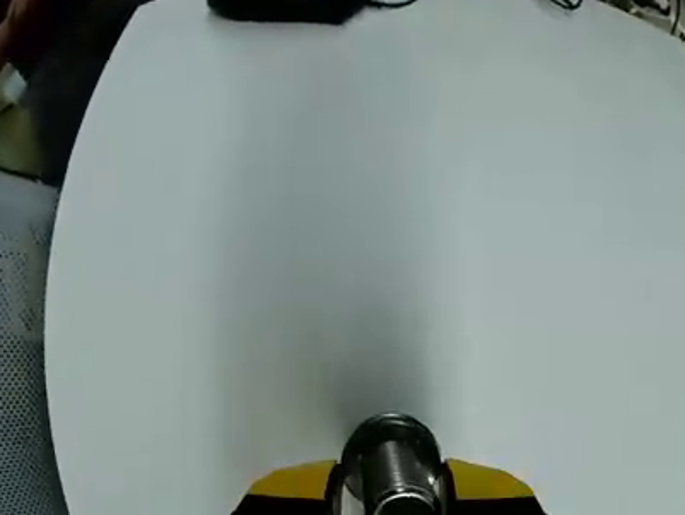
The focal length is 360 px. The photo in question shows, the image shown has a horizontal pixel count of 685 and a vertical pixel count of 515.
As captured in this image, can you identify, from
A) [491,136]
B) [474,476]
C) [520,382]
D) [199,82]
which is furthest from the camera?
[199,82]

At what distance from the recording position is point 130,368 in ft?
0.48

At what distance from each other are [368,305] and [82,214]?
6.75 inches

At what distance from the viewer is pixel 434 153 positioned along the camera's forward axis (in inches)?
6.43

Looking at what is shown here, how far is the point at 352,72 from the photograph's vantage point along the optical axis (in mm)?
179

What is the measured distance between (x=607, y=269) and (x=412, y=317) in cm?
10.5

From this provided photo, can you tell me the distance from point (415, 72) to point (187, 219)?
14.0 cm

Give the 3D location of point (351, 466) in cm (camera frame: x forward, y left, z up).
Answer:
(11.5, -0.2, -7.5)

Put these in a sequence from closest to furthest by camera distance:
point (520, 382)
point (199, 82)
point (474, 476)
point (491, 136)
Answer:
point (474, 476), point (520, 382), point (491, 136), point (199, 82)

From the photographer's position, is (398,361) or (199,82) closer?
(398,361)

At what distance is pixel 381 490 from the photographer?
7.4 cm

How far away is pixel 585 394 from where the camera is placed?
13.1 centimetres

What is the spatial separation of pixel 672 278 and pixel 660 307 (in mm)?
22

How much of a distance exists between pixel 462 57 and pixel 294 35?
0.10m

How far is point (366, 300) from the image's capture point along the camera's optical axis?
0.15m

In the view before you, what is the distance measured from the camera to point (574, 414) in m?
0.13

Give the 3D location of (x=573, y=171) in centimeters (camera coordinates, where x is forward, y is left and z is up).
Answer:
(15.8, -11.9, 4.9)

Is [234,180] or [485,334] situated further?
[234,180]

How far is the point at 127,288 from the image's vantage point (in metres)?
0.16

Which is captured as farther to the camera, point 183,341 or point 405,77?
point 405,77

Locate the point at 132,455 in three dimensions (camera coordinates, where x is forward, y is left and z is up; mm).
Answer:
(137, 108, -92)

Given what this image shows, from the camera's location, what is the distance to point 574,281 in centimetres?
14.5

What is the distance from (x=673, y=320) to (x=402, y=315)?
159 mm
